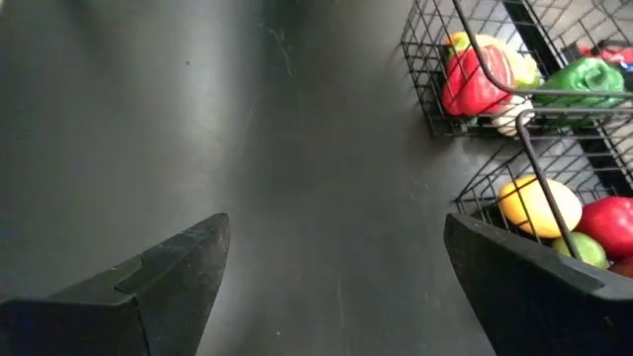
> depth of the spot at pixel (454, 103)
37.9 centimeters.
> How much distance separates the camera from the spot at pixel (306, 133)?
35.9 centimeters.
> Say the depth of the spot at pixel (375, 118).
38.9 centimeters.
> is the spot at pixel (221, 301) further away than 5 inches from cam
Yes.
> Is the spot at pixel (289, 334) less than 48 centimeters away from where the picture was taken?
Yes.
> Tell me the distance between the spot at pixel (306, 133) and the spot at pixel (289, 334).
20.1 centimeters.
